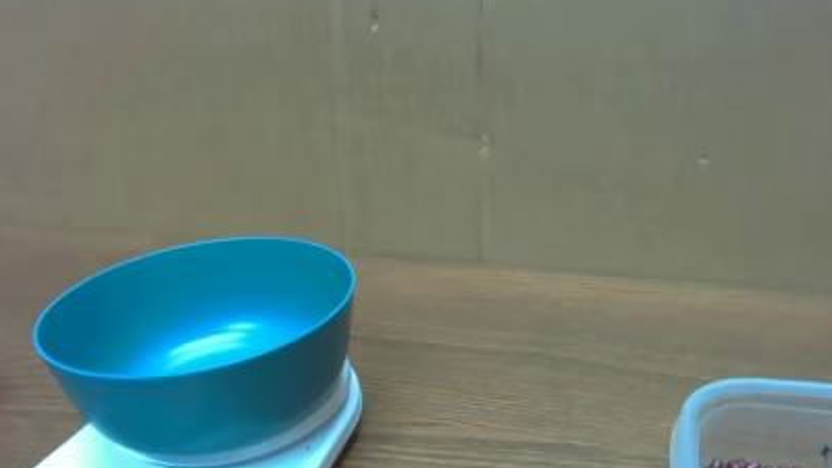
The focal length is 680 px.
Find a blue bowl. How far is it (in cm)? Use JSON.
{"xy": [192, 344], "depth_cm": 43.4}
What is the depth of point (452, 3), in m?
0.57
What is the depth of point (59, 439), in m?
0.42
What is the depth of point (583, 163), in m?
0.59
